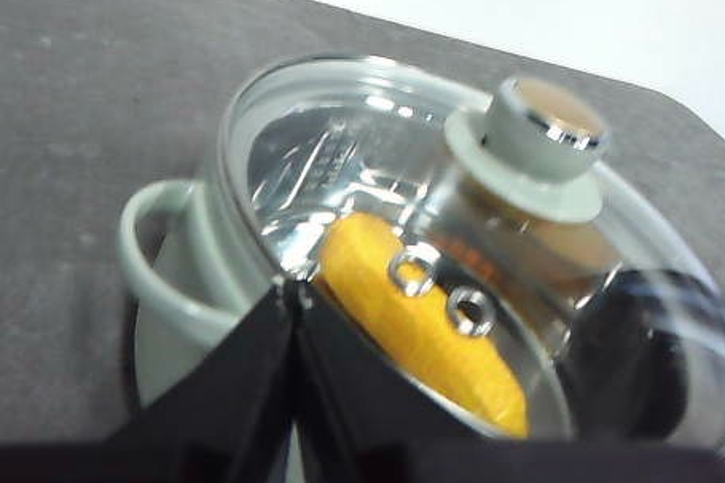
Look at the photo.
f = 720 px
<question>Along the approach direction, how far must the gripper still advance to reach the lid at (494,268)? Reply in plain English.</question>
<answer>Something like 23.6 cm.</answer>
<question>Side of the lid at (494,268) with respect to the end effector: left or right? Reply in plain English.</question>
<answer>My answer: right.</answer>
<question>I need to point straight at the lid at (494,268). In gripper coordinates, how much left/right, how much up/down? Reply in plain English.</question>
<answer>It's 11.1 cm right and 12.4 cm down.</answer>
